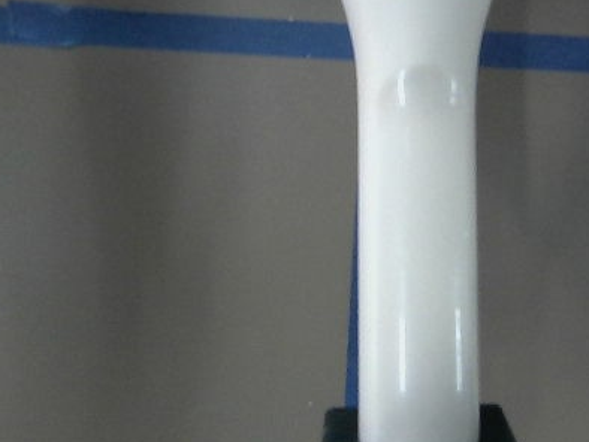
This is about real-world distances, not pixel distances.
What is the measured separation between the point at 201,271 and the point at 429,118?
4.09 inches

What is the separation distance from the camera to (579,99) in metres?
0.190

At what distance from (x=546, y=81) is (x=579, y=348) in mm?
85

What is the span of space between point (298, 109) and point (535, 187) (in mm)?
73

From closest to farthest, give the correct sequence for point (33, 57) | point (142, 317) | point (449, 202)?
1. point (449, 202)
2. point (33, 57)
3. point (142, 317)

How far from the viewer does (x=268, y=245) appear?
0.676 ft

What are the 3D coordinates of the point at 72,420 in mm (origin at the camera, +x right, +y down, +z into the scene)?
(-68, 62, 225)

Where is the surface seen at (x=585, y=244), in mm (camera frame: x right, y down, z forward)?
(88, 7, 202)

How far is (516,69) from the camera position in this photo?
18.8cm

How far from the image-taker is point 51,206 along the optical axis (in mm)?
206

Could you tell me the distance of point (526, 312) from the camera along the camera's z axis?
20.9 cm

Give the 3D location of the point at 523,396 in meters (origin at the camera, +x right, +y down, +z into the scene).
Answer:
(0.073, 0.056, 0.217)

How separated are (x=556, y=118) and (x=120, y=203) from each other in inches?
5.04

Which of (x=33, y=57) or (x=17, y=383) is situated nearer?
(x=33, y=57)

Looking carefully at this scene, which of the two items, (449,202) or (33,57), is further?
(33,57)

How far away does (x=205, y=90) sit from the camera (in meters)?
0.194

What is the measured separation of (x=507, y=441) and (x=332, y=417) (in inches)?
1.50

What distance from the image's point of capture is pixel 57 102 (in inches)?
7.77

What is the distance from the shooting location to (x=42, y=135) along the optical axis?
20.0 centimetres

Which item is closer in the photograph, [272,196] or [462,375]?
[462,375]

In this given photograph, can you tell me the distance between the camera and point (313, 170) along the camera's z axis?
7.84 inches

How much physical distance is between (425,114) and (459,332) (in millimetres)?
41

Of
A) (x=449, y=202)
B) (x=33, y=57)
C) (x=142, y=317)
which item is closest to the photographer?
(x=449, y=202)
